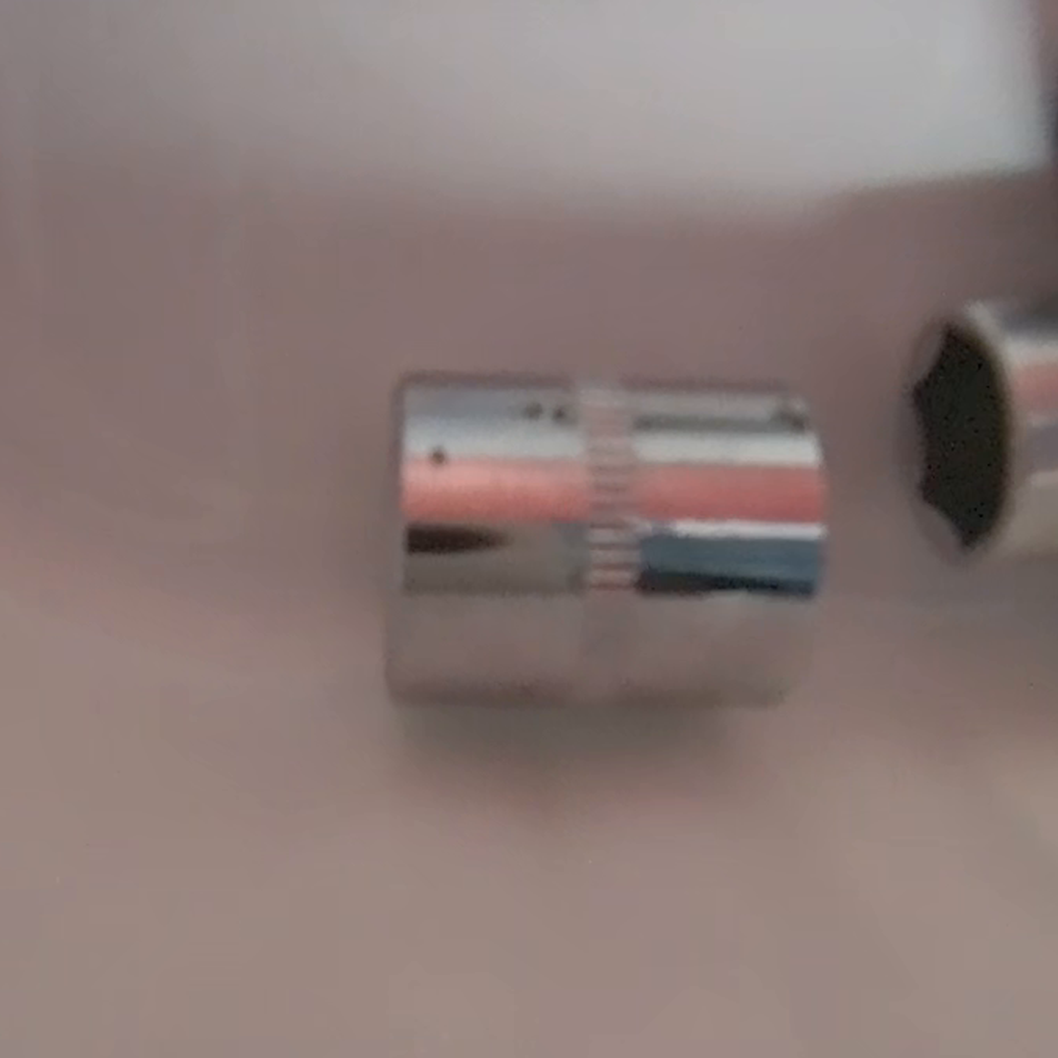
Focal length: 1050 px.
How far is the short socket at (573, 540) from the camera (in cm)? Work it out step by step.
Actual size ≈ 2.5 cm
Opposite edges: (398, 534), (826, 550)
Apparent size = √((826 − 398)² + (550 − 534)²) = 428 px
Depth = focal length × actual size ÷ apparent size = 1050 × 2.5 ÷ 428 = 6.1 cm
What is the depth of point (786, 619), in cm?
6.3
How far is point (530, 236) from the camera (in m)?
0.069
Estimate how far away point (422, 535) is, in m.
0.058
